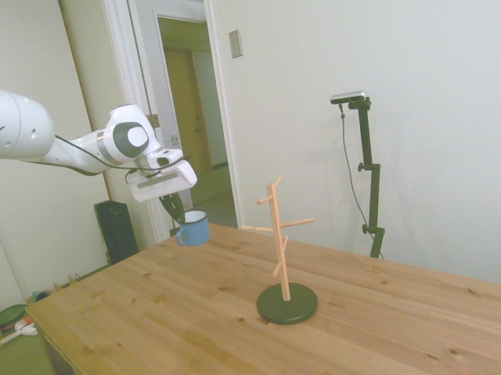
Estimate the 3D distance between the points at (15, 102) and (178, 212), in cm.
47.7
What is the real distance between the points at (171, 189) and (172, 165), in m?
0.081
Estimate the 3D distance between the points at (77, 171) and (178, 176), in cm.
23.7
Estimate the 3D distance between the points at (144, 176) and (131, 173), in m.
0.052
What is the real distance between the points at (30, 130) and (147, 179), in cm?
35.8
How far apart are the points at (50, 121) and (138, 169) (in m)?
0.294
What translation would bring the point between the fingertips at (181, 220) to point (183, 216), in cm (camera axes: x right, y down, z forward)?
0.8, -1.2, -0.4
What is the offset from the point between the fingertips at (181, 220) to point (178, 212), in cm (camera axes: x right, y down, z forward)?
-0.1, -2.7, -2.6
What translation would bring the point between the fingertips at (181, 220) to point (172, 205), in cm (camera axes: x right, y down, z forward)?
-1.7, -4.8, -3.1
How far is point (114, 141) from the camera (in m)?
0.690
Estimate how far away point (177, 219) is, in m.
0.896
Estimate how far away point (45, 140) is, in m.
0.524
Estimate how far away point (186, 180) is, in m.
0.815
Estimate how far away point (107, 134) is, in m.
0.697
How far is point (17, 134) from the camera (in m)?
0.474
